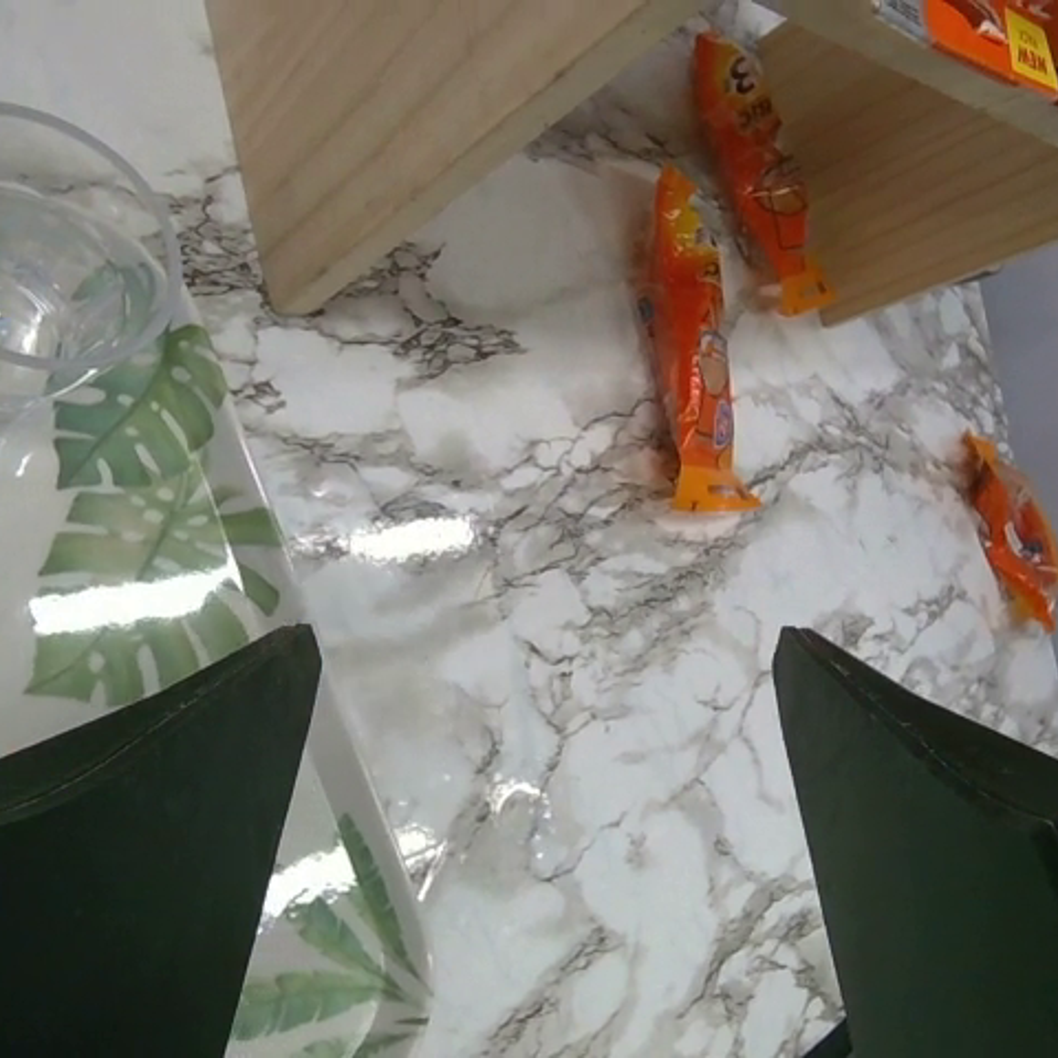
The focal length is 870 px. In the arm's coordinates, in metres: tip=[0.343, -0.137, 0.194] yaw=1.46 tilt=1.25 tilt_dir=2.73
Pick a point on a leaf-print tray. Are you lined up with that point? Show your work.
Leaf-print tray: pixel (73, 556)
Spot straight below the gripper: (200, 704)
Error right in the image ≈ -0.043 m
Error up in the image ≈ 0.041 m
Image right, in the arm's axes = (cos(yaw), sin(yaw)) = (cos(1.46), sin(1.46)) = (0.111, 0.994)
Image up, in the arm's axes = (-sin(yaw), cos(yaw)) = (-0.994, 0.111)
Move = error right · image right + error up · image up = -0.043 · (0.111, 0.994) + 0.041 · (-0.994, 0.111) = (-0.046, -0.038) m
Target = tip + move = (0.343, -0.137) + (-0.046, -0.038) = (0.297, -0.175) m
Length of the move = √((-0.046)² + (-0.038)²) = 0.060 m
Lined up (within 0.02 m)? 0.060 ≥ 0.02, so no
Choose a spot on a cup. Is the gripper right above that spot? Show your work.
Cup: pixel (25, 247)
Spot straight below the gripper: (200, 704)
Error right in the image ≈ -0.070 m
Error up in the image ≈ 0.126 m
Image right, in the arm's axes = (cos(yaw), sin(yaw)) = (cos(1.46), sin(1.46)) = (0.111, 0.994)
Image up, in the arm's axes = (-sin(yaw), cos(yaw)) = (-0.994, 0.111)
Move = error right · image right + error up · image up = -0.070 · (0.111, 0.994) + 0.126 · (-0.994, 0.111) = (-0.133, -0.056) m
Target = tip + move = (0.343, -0.137) + (-0.133, -0.056) = (0.210, -0.193) m
Length of the move = √((-0.133)² + (-0.056)²) = 0.144 m
Lined up (within 0.02 m)? 0.144 ≥ 0.02, so no
